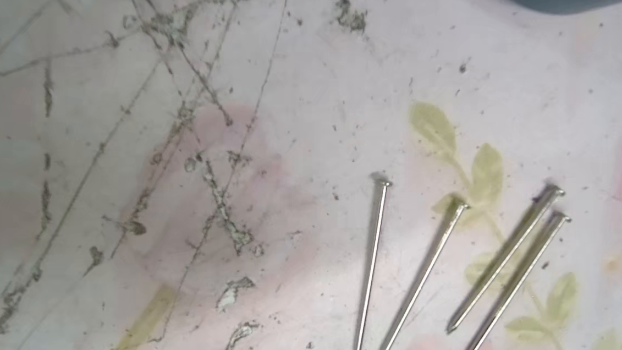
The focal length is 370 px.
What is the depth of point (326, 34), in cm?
13.9
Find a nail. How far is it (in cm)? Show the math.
Position in the image: (550, 193)
Endpoints: (450, 321), (557, 186)
Span in pixels = sqrt((557 - 450)^2 + (321 - 186)^2) = 172 px
Physical span ≈ 7.1 cm
Distance from the camera = focal length * physical span / span in pixels = 370 * 7.1 / 172 = 15.3 cm
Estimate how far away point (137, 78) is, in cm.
13.4
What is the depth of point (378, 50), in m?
0.142
